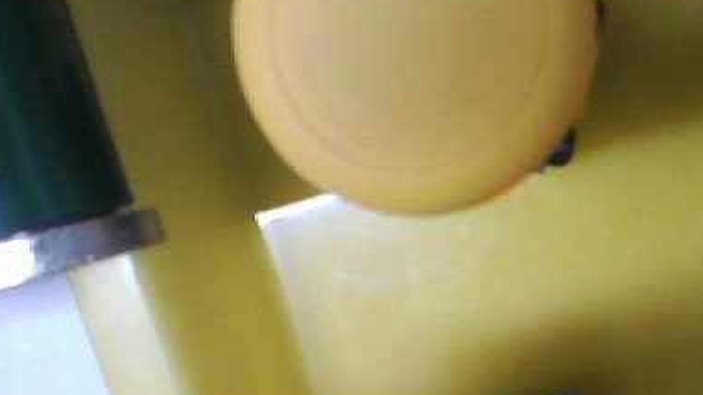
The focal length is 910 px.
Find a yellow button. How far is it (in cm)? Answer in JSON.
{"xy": [416, 35], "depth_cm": 9.6}
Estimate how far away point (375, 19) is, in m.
0.096
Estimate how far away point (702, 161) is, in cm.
16.9
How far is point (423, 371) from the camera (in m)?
0.180
